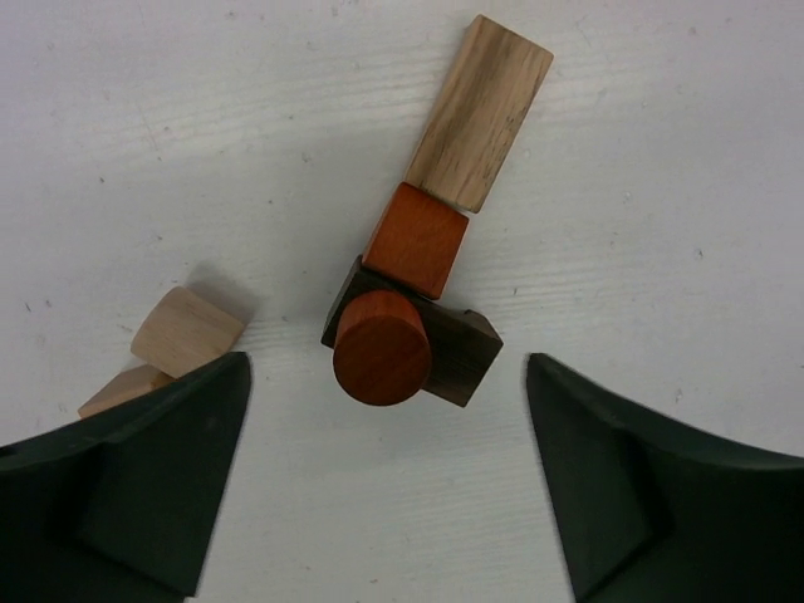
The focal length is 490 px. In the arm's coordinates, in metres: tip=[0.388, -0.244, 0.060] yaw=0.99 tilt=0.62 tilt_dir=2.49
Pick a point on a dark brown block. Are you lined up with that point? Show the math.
Dark brown block: at (462, 356)
Going straight down, the gripper lands at: (382, 382)
Error right in the picture ≈ 0.029 m
Error up in the picture ≈ -0.001 m
Picture right, in the arm's axes = (cos(yaw), sin(yaw)) = (cos(0.99), sin(0.99)) = (0.549, 0.836)
Picture up, in the arm's axes = (-sin(yaw), cos(yaw)) = (-0.836, 0.549)
Move = error right * picture right + error up * picture up = 0.029 * (0.549, 0.836) + (-0.001) * (-0.836, 0.549) = (0.017, 0.024) m
Target = tip + move = (0.388, -0.244) + (0.017, 0.024) = (0.405, -0.220) m
Distance to move = sqrt(0.017^2 + 0.024^2) = 0.029 m
Lined up (within 0.02 m)? 0.029 >= 0.02, so no
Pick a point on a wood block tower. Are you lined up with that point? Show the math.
Wood block tower: at (381, 348)
Going straight down, the gripper lands at: (382, 382)
Error right in the picture ≈ -0.001 m
Error up in the picture ≈ 0.010 m
Picture right, in the arm's axes = (cos(yaw), sin(yaw)) = (cos(0.99), sin(0.99)) = (0.549, 0.836)
Picture up, in the arm's axes = (-sin(yaw), cos(yaw)) = (-0.836, 0.549)
Move = error right * picture right + error up * picture up = -0.001 * (0.549, 0.836) + 0.010 * (-0.836, 0.549) = (-0.009, 0.005) m
Target = tip + move = (0.388, -0.244) + (-0.009, 0.005) = (0.379, -0.239) m
Distance to move = sqrt((-0.009)^2 + 0.005^2) = 0.010 m
Lined up (within 0.02 m)? 0.010 < 0.02, so yes
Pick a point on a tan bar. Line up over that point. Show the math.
Tan bar: at (479, 111)
Going straight down, the gripper lands at: (382, 382)
Error right in the picture ≈ 0.034 m
Error up in the picture ≈ 0.085 m
Picture right, in the arm's axes = (cos(yaw), sin(yaw)) = (cos(0.99), sin(0.99)) = (0.549, 0.836)
Picture up, in the arm's axes = (-sin(yaw), cos(yaw)) = (-0.836, 0.549)
Move = error right * picture right + error up * picture up = 0.034 * (0.549, 0.836) + 0.085 * (-0.836, 0.549) = (-0.052, 0.075) m
Target = tip + move = (0.388, -0.244) + (-0.052, 0.075) = (0.336, -0.169) m
Distance to move = sqrt((-0.052)^2 + 0.075^2) = 0.091 m
Already lined up (within 0.02 m)? 0.091 >= 0.02, so no
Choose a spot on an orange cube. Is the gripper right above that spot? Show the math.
Orange cube: at (416, 240)
Going straight down, the gripper lands at: (382, 382)
Error right in the picture ≈ 0.012 m
Error up in the picture ≈ 0.040 m
Picture right, in the arm's axes = (cos(yaw), sin(yaw)) = (cos(0.99), sin(0.99)) = (0.549, 0.836)
Picture up, in the arm's axes = (-sin(yaw), cos(yaw)) = (-0.836, 0.549)
Move = error right * picture right + error up * picture up = 0.012 * (0.549, 0.836) + 0.040 * (-0.836, 0.549) = (-0.027, 0.032) m
Target = tip + move = (0.388, -0.244) + (-0.027, 0.032) = (0.361, -0.212) m
Distance to move = sqrt((-0.027)^2 + 0.032^2) = 0.042 m
Lined up (within 0.02 m)? 0.042 >= 0.02, so no
